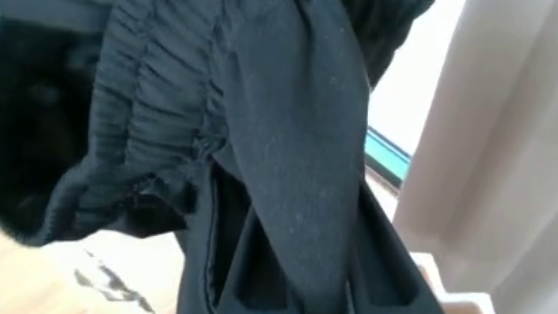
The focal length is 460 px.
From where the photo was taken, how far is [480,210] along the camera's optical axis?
1054mm

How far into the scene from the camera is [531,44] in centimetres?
75.2

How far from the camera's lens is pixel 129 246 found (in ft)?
4.524

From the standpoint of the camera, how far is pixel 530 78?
2.575ft

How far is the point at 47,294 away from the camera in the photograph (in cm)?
127.8

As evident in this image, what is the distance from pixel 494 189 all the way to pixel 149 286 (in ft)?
3.127

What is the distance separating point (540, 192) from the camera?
0.898 m

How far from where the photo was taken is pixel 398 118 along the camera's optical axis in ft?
4.813

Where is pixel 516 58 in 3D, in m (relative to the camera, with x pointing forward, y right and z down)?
(0.788, 0.404, -0.166)

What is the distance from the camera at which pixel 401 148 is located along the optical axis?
1.520m

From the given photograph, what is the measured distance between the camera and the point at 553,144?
81.7cm

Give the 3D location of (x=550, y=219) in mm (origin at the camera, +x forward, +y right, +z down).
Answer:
(916, 549, 127)

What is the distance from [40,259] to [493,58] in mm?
1314

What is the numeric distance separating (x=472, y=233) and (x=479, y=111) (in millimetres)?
359

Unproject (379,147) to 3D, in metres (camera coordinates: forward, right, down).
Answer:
(1.525, 0.334, -0.030)

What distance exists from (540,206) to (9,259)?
143.3cm

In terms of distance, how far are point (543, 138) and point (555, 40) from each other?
18.8 cm
